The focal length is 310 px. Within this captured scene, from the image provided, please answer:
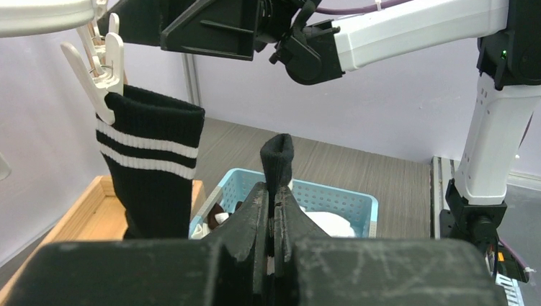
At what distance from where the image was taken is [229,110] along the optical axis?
980 mm

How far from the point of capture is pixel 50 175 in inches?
24.71

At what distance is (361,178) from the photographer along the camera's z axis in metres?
0.745

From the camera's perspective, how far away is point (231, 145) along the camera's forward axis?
866 millimetres

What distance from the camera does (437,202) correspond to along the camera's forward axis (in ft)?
2.208

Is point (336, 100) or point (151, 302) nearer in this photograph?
point (151, 302)

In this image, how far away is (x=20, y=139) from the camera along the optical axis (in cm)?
56.3

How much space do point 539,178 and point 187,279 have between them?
94.4 cm

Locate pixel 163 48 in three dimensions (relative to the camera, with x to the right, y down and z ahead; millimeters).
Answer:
(-76, -74, 220)

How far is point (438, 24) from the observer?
335mm

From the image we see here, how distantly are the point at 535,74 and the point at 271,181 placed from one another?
1.213 ft

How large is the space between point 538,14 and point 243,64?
681 millimetres

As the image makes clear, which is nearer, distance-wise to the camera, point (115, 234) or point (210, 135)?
point (115, 234)

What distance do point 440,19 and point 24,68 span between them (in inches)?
25.57

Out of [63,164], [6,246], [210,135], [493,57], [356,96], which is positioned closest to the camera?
[493,57]

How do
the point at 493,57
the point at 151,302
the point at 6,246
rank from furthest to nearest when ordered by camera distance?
the point at 6,246, the point at 493,57, the point at 151,302

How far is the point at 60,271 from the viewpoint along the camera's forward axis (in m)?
0.032

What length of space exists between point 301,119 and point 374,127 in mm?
202

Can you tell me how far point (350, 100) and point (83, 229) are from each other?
674mm

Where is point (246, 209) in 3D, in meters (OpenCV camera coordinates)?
(-0.008, 0.019, 0.105)

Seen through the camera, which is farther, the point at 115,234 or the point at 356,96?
the point at 356,96

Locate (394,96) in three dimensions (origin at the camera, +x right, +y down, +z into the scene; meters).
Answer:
(0.307, -0.139, 0.763)

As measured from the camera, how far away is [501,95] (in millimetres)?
368
